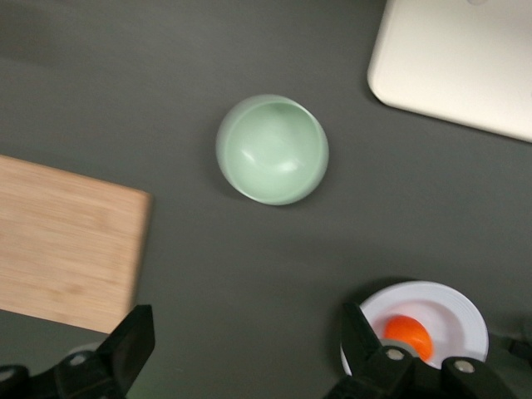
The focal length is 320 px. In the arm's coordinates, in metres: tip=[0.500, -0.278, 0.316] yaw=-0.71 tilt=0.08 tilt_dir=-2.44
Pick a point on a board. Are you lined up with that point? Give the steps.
Board: at (72, 229)
Where the gripper would land: (264, 207)
Error right in the picture ~ -0.288 m
Error up in the picture ~ -0.026 m
Picture right, in the arm's axes = (cos(yaw), sin(yaw)) = (cos(-0.71), sin(-0.71)) = (0.758, -0.652)
Picture up, in the arm's axes = (-sin(yaw), cos(yaw)) = (0.652, 0.758)
Move = error right * picture right + error up * picture up = -0.288 * (0.758, -0.652) + (-0.026) * (0.652, 0.758) = (-0.235, 0.168) m
New position = tip + move = (0.500, -0.278) + (-0.235, 0.168) = (0.265, -0.110) m
Distance to move = sqrt((-0.235)**2 + 0.168**2) = 0.289 m
Lined up (within 0.02 m)? 0.289 >= 0.02, so no
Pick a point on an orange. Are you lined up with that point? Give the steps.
Orange: at (403, 328)
Where the gripper would land: (264, 207)
Error right in the picture ~ 0.207 m
Error up in the picture ~ -0.182 m
Picture right, in the arm's axes = (cos(yaw), sin(yaw)) = (cos(-0.71), sin(-0.71)) = (0.758, -0.652)
Picture up, in the arm's axes = (-sin(yaw), cos(yaw)) = (0.652, 0.758)
Move = error right * picture right + error up * picture up = 0.207 * (0.758, -0.652) + (-0.182) * (0.652, 0.758) = (0.038, -0.273) m
New position = tip + move = (0.500, -0.278) + (0.038, -0.273) = (0.538, -0.551) m
Distance to move = sqrt(0.038**2 + (-0.273)**2) = 0.276 m
Lined up (within 0.02 m)? 0.276 >= 0.02, so no
